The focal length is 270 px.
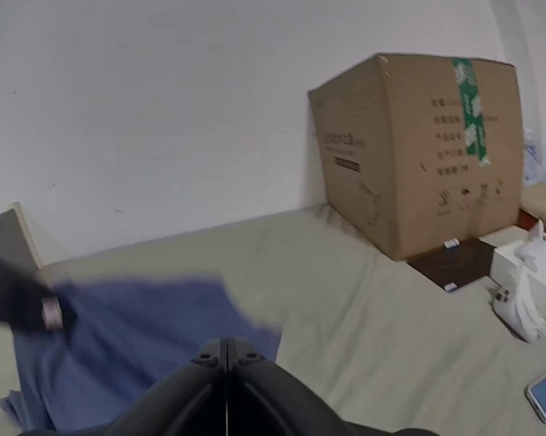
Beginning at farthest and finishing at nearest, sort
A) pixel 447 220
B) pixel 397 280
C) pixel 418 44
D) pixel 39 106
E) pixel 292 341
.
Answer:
pixel 418 44 → pixel 39 106 → pixel 447 220 → pixel 397 280 → pixel 292 341

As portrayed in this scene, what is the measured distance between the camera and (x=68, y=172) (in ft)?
3.302

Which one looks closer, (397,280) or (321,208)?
(397,280)

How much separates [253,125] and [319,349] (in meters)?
0.915

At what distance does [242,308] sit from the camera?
56.5 cm

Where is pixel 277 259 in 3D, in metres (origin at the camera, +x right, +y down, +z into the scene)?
(0.014, 0.116, 0.769)

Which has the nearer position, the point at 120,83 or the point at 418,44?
the point at 120,83

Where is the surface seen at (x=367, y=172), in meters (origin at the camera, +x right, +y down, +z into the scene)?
(0.267, -0.126, 0.741)

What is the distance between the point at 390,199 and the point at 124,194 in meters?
1.047

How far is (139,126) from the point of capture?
1015 millimetres

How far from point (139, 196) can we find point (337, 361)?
1043 mm

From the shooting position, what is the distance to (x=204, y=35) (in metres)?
0.951

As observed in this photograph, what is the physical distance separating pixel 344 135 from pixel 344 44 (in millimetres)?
546

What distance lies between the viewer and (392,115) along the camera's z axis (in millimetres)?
548

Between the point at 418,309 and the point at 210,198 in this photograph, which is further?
the point at 210,198

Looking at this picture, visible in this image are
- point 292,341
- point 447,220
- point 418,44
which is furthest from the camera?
point 418,44

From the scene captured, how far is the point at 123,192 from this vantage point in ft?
3.546

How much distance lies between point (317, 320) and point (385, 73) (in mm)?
532

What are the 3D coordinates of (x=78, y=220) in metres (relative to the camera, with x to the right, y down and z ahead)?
(-0.920, 0.006, 1.076)

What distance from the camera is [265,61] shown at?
3.353ft

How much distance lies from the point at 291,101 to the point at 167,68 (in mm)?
537

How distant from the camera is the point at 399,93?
534 mm

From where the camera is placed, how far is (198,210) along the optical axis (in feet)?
3.785
